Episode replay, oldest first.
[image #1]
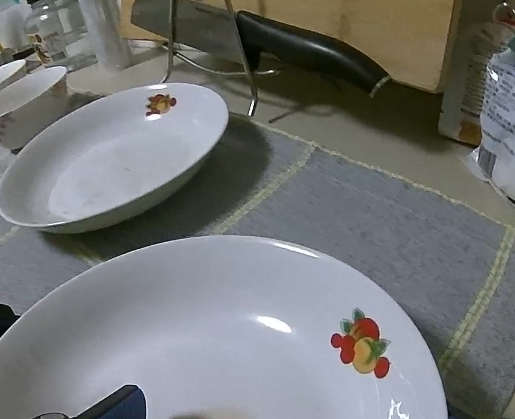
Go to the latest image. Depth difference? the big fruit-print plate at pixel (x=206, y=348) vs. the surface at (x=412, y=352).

Subtracting the depth of the surface at (x=412, y=352) from that of the big fruit-print plate at pixel (x=206, y=348) gives 4.4 centimetres.

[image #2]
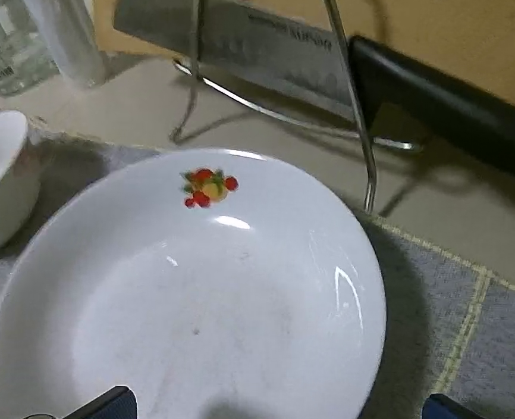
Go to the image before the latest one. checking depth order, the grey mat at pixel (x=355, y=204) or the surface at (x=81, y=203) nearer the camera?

Looking at the grey mat at pixel (x=355, y=204) and the surface at (x=81, y=203), what sits nearer the lens is the grey mat at pixel (x=355, y=204).

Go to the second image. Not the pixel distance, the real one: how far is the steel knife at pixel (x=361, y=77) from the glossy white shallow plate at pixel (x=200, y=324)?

The Euclidean distance from the steel knife at pixel (x=361, y=77) to the glossy white shallow plate at pixel (x=200, y=324) measures 13.0 centimetres.

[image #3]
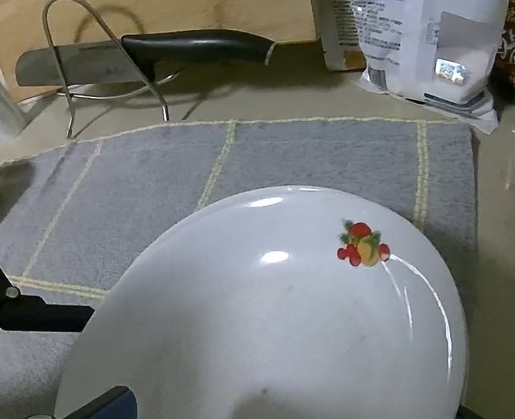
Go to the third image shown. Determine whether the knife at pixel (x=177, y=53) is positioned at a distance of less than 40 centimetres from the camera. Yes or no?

yes

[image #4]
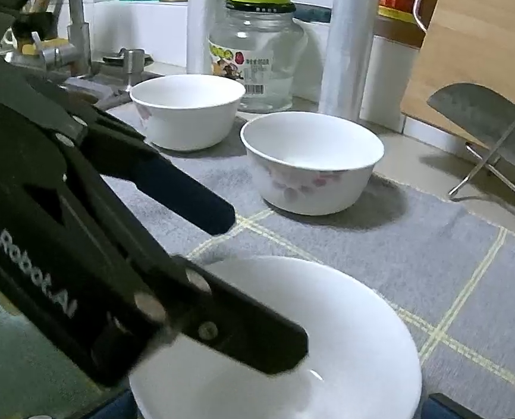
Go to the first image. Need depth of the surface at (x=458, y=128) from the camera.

Along the camera's viewing axis, the surface at (x=458, y=128) is 28.4 centimetres out.

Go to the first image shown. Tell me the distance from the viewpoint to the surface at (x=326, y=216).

The surface at (x=326, y=216) lies at roughly 24.9 centimetres from the camera.

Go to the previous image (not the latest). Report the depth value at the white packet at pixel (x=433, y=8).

The range from the camera to the white packet at pixel (x=433, y=8) is 24.1 centimetres.

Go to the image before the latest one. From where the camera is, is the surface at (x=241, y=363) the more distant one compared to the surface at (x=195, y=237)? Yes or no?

no

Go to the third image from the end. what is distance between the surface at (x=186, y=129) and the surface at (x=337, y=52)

The real-world distance between the surface at (x=186, y=129) and the surface at (x=337, y=52) is approximately 14.5 centimetres.

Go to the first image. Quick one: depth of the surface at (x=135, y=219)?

The scene depth at the surface at (x=135, y=219) is 27.5 centimetres.

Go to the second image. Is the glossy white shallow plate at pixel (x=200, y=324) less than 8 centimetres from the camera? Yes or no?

no

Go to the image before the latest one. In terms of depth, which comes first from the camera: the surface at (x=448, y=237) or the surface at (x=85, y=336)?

Of the two, the surface at (x=448, y=237) and the surface at (x=85, y=336), the one nearest the camera is the surface at (x=85, y=336).

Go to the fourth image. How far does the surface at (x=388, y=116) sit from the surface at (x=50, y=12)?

The surface at (x=388, y=116) lies at a distance from the surface at (x=50, y=12) of about 81.5 centimetres.

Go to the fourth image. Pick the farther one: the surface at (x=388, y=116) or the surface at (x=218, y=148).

Of the surface at (x=388, y=116) and the surface at (x=218, y=148), the more distant from the viewpoint is the surface at (x=388, y=116).

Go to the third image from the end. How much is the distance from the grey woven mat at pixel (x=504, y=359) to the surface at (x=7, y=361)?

The distance of the grey woven mat at pixel (x=504, y=359) from the surface at (x=7, y=361) is about 22.4 centimetres.

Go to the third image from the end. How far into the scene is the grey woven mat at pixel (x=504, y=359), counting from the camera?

The camera sees the grey woven mat at pixel (x=504, y=359) at a depth of 15.8 centimetres.

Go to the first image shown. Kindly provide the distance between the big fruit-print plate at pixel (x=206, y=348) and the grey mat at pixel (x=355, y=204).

A straight line from the big fruit-print plate at pixel (x=206, y=348) to the grey mat at pixel (x=355, y=204) would be 13.0 centimetres long.

